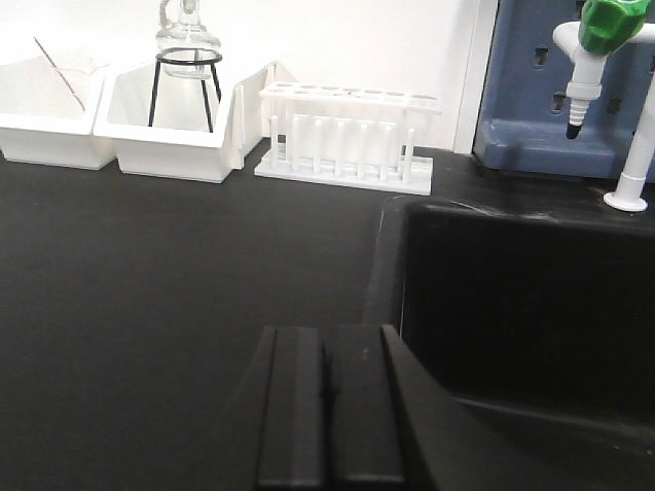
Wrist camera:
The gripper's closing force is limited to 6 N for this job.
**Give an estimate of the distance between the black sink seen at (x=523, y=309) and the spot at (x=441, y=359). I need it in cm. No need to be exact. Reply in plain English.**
Between the black sink seen at (x=523, y=309) and the spot at (x=441, y=359), the distance is 13 cm.

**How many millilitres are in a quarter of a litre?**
250 millilitres

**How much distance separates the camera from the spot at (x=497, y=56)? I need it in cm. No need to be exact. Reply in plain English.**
Relative to the camera, the spot at (x=497, y=56) sits at a depth of 67 cm.

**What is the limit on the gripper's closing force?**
The gripper's closing force is limited to 6 N.

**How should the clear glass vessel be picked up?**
Gently, with a light but steady grip

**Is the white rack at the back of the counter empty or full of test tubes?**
Empty

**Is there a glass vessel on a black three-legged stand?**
Yes, a clear glass vessel is on a black three-legged stand.

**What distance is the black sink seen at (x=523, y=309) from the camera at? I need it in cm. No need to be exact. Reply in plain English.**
The black sink seen at (x=523, y=309) lies at roughly 61 cm from the camera.

